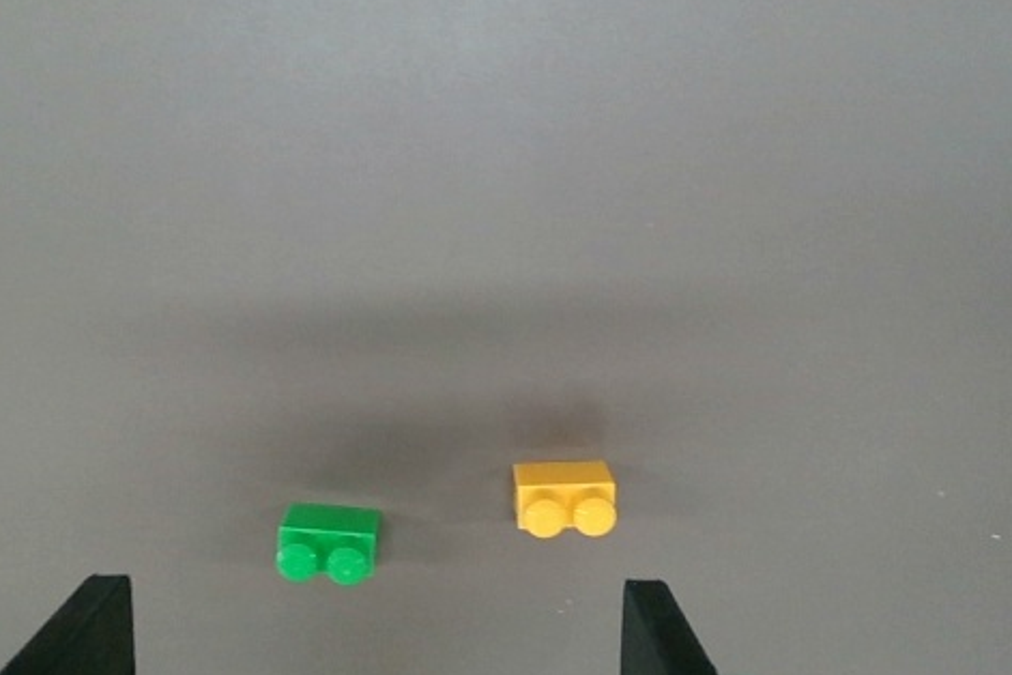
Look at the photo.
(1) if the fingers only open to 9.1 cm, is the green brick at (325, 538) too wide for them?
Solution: no
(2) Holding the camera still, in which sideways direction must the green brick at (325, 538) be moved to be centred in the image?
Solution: right
